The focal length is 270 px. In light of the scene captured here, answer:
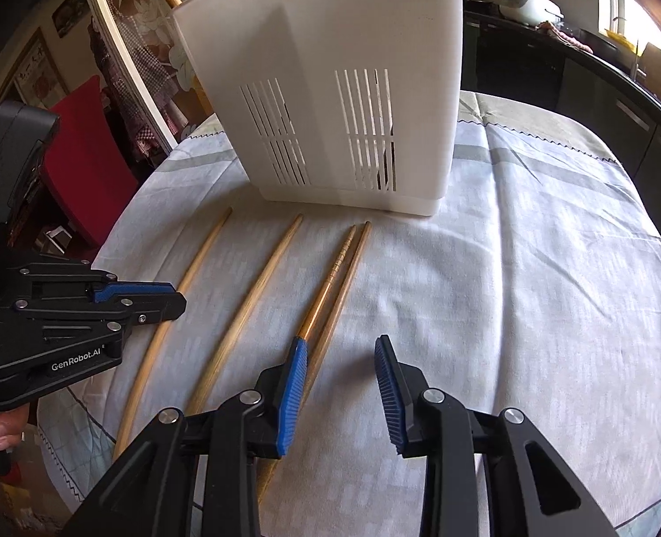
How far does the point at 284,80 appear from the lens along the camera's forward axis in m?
0.106

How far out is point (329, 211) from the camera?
17.9 cm

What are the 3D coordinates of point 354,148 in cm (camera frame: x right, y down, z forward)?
(1.2, -6.3, 13.4)

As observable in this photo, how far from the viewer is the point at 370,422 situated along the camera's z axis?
0.107 meters

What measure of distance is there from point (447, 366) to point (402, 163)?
104mm

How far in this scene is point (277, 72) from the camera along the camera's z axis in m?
0.103

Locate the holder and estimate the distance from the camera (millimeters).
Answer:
(317, 55), 91 millimeters

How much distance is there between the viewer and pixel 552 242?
134mm

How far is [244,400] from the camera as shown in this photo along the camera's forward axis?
72 millimetres

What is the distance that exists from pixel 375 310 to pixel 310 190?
9.0 cm

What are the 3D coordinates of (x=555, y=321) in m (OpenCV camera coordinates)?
(0.122, 0.027, 0.109)

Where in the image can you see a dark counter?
[582, 77]

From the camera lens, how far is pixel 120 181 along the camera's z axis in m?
0.827

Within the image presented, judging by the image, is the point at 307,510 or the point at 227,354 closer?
the point at 307,510

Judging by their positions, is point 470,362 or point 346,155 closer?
point 470,362

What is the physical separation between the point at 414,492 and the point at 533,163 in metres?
0.252

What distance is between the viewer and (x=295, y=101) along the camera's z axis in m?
0.116

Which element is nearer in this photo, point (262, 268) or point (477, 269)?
point (477, 269)

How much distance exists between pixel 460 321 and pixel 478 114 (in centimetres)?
23.9
